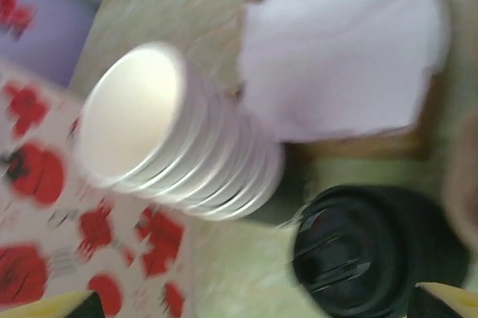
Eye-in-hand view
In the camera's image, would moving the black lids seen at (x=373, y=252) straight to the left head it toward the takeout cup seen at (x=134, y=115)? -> Yes
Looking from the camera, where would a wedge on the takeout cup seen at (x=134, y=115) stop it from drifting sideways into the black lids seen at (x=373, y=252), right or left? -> Right
